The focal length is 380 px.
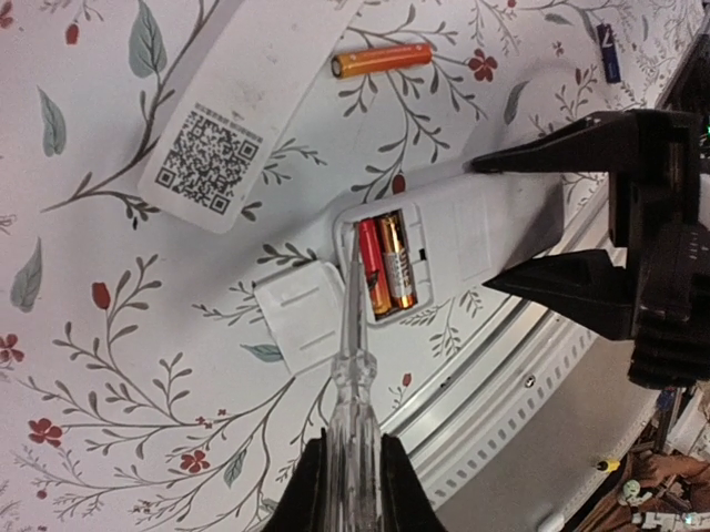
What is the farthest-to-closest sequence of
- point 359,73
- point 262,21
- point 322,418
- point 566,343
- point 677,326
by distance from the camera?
point 566,343, point 322,418, point 359,73, point 262,21, point 677,326

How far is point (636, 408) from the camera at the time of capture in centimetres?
42.0

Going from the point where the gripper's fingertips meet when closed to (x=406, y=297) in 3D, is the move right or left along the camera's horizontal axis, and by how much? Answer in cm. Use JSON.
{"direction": "right", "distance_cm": 2.4}

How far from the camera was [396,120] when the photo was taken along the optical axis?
0.507 ft

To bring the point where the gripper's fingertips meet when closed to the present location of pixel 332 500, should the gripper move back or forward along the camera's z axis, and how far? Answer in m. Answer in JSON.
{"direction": "back", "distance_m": 0.029}

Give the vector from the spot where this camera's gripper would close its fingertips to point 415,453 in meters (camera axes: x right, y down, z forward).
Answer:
(0.041, 0.074, 0.129)

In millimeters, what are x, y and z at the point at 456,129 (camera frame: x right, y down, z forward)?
(50, -62, 168)

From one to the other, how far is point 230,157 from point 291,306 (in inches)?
2.67

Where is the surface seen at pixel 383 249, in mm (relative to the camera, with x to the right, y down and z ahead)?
(13, -4, 156)

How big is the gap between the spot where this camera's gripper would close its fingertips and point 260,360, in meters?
0.078

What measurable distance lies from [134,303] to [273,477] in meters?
0.122

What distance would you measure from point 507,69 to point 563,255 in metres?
0.104

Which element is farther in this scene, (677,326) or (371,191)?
(371,191)

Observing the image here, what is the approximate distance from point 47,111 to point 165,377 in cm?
11.8

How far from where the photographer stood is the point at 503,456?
270mm

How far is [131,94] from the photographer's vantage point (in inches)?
4.36

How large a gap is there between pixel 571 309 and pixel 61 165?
0.714 ft

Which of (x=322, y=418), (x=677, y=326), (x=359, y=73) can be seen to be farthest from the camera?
(x=322, y=418)

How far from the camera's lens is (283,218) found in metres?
0.147

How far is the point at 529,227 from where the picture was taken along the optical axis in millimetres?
180

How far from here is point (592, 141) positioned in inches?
4.87

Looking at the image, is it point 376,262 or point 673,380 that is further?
point 376,262

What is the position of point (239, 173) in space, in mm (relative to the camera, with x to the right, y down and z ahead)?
(-36, -28, 116)

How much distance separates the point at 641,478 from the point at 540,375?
77.0cm

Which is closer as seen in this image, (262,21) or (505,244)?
(262,21)

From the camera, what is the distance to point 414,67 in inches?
5.90

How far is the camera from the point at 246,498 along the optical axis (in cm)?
18.0
